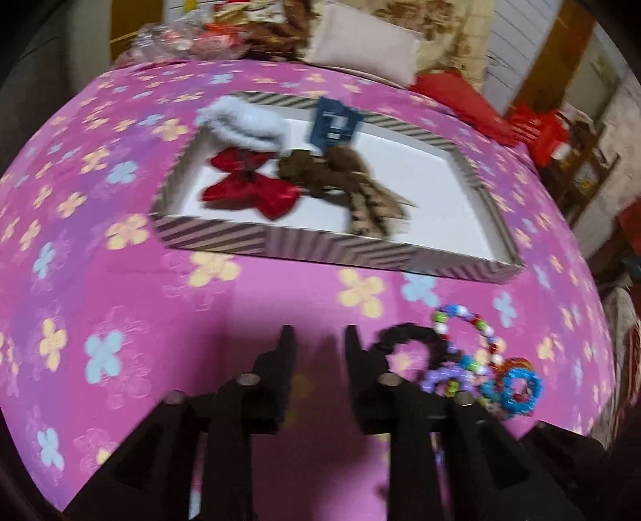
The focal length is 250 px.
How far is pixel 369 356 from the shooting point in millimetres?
94

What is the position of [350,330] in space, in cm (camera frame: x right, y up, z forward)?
(1.4, -2.9, 11.6)

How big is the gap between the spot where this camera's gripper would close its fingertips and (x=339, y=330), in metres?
0.031

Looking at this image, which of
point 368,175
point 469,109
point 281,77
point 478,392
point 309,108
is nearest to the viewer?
point 478,392

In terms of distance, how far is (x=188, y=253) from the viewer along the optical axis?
16.0cm

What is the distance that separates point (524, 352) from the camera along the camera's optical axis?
18.1 cm

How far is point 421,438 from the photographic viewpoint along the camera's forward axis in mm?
51

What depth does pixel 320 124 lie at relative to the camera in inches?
9.04

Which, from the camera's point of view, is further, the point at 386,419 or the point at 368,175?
the point at 368,175

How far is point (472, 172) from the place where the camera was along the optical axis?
271mm

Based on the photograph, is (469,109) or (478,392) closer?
(478,392)

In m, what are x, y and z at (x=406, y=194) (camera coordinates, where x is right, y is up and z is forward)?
(0.093, 0.081, 0.248)

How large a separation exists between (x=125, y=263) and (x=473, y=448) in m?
0.219

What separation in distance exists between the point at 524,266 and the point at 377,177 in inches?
7.33

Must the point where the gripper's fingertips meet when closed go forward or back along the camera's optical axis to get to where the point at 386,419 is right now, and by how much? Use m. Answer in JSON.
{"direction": "back", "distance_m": 0.066}

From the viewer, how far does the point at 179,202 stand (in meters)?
0.166

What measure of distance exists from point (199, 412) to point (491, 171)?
22.05 inches

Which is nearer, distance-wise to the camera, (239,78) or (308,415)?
(308,415)

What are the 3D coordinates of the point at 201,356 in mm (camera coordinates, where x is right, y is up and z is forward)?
(-72, -53, 129)

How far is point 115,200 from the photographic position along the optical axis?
0.167 meters

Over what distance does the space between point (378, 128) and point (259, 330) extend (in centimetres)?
29.8

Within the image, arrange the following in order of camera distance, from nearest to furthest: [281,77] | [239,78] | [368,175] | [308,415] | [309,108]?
[308,415] < [368,175] < [309,108] < [239,78] < [281,77]

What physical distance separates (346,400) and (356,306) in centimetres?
6.5

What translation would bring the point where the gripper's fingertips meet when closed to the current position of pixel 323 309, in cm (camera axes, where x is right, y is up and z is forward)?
(0.2, 0.8, 3.3)

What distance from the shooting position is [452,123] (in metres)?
0.490

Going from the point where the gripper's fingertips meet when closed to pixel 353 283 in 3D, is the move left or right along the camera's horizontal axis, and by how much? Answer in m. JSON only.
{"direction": "right", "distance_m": 0.024}

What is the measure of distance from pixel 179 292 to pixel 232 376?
6.6 centimetres
